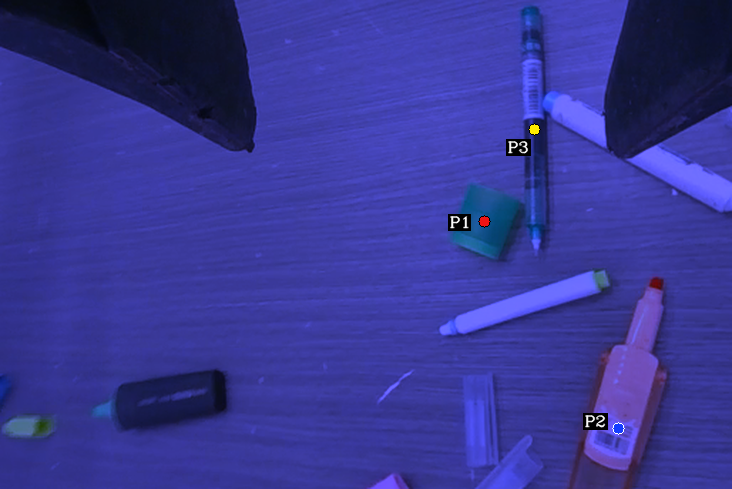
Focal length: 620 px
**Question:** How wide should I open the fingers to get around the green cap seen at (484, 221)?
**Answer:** 2.5cm

